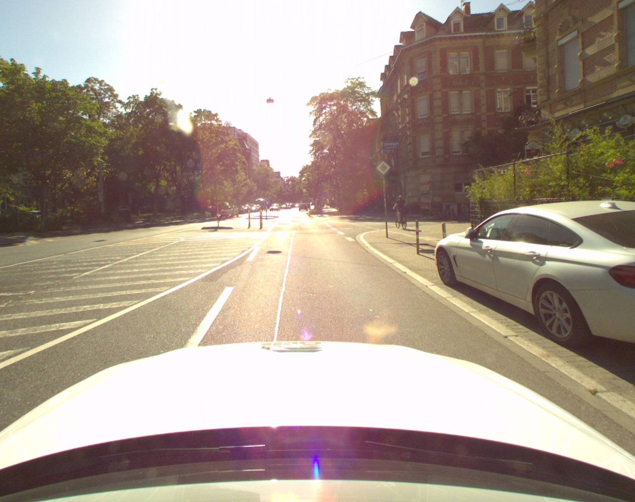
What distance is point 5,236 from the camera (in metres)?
19.9

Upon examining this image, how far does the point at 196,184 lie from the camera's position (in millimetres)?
59969

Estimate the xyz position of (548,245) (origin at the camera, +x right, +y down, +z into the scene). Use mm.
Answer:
(2550, -84, 4424)

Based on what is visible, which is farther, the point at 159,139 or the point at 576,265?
the point at 159,139

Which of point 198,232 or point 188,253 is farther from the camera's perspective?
point 198,232

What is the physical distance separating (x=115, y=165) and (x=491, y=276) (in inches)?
1614

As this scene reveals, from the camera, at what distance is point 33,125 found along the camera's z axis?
21936 millimetres

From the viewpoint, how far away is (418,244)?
12529 millimetres

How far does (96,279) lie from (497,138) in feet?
94.9

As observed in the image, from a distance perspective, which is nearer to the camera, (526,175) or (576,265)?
(576,265)

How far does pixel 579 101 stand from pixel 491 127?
20.2 metres

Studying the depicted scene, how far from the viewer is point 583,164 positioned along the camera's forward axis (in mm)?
10441

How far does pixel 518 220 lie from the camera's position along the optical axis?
5.08m

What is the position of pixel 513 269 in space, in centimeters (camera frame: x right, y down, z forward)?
(240, 19, 494)

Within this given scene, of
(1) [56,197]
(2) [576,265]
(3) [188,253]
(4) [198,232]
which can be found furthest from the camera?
(1) [56,197]

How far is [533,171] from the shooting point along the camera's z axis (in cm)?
1237

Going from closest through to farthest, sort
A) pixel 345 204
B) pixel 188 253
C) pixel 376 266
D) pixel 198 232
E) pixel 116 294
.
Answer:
pixel 116 294 → pixel 376 266 → pixel 188 253 → pixel 198 232 → pixel 345 204

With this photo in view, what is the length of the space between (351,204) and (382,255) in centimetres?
4021

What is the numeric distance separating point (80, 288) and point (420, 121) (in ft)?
108

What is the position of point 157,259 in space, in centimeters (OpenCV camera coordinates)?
(-436, 22, 986)

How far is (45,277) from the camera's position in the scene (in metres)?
7.52

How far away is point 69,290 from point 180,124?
40130mm

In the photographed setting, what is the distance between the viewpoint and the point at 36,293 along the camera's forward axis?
6.06 metres
